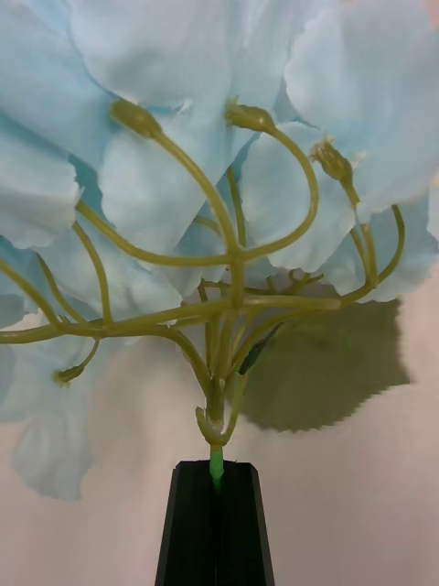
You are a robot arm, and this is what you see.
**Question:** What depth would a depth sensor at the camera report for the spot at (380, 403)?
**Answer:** ~18.0 centimetres

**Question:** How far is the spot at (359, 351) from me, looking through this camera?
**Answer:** ~18.0 centimetres

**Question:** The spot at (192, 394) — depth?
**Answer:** ~17.4 centimetres

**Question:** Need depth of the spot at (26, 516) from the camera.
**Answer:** ~16.5 centimetres

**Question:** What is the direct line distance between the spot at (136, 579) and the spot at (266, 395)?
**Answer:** ~10.6 centimetres

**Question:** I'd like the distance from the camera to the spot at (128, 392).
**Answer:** ~17.1 centimetres

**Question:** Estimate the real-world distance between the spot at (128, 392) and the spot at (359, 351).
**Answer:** ~11.6 centimetres

